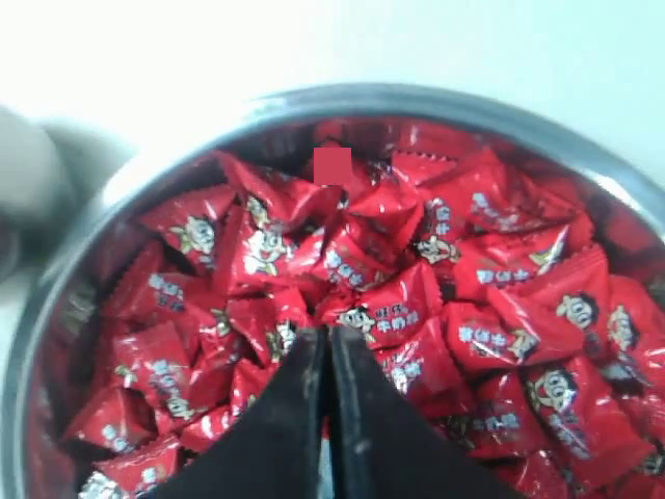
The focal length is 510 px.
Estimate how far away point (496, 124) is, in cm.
12.9
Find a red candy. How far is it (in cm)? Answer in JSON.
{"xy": [568, 394], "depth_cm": 14.4}
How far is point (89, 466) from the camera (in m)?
0.18
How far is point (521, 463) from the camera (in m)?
0.15
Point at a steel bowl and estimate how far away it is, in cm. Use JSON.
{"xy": [268, 130], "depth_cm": 14.2}
